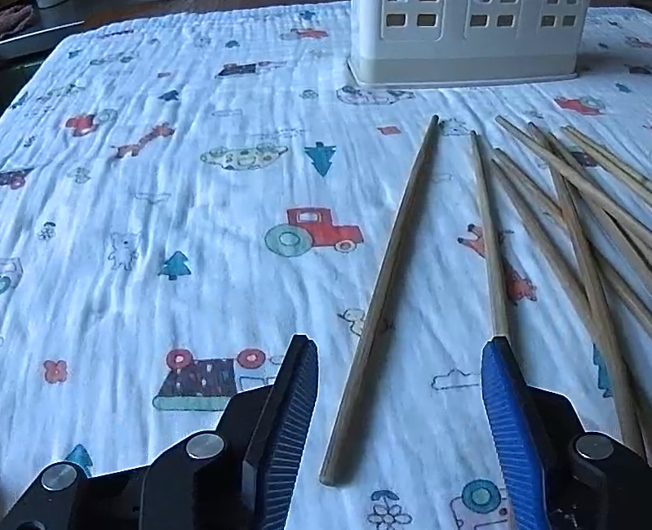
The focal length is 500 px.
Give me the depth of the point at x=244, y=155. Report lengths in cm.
roughly 29.1 centimeters
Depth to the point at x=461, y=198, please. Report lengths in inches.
roughly 10.1 inches
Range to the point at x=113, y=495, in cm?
roughly 7.4 centimeters
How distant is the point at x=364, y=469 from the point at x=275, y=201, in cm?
roughly 14.8 centimeters
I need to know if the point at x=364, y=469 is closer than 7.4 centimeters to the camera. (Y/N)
N
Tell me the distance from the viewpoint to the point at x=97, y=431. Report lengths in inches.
roughly 6.8 inches
